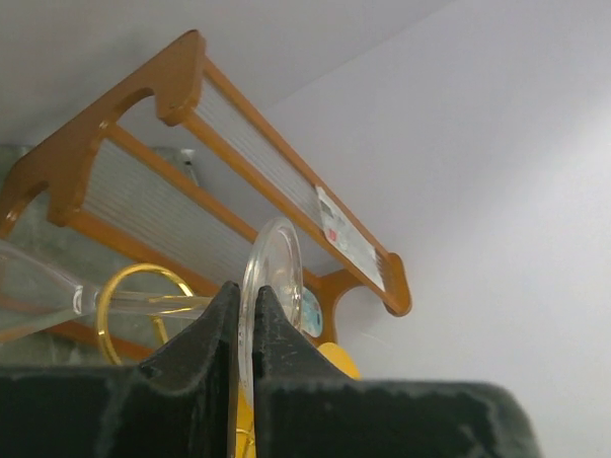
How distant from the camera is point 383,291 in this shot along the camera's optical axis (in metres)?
0.61

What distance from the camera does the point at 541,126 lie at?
0.65 meters

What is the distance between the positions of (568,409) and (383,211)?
0.41m

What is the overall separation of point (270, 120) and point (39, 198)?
1.401 feet

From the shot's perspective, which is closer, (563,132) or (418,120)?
(563,132)

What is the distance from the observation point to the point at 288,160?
0.50 m

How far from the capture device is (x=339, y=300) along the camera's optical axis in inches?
31.91

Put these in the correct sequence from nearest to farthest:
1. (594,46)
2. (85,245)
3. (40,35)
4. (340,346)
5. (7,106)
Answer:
(40,35)
(7,106)
(85,245)
(594,46)
(340,346)

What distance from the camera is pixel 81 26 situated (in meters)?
0.38

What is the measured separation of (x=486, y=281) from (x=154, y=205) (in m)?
0.52

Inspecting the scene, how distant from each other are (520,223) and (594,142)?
0.468ft

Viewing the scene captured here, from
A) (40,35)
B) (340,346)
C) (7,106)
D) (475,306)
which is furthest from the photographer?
(340,346)

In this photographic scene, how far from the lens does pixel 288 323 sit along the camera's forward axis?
4.08 inches

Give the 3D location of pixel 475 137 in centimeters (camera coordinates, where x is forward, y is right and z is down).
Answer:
(68.7, 25.6, -13.9)

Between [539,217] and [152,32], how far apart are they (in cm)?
58.1

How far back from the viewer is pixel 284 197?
45.1cm

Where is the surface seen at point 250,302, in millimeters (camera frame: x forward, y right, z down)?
(126, -16, 21)

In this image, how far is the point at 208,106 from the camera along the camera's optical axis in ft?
1.27

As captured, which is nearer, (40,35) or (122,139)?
(40,35)

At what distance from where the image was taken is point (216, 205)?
56.9cm

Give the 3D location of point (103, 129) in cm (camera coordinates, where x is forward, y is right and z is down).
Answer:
(40.4, -19.3, -9.5)

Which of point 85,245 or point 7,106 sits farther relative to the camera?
point 85,245

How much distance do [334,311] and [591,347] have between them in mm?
395
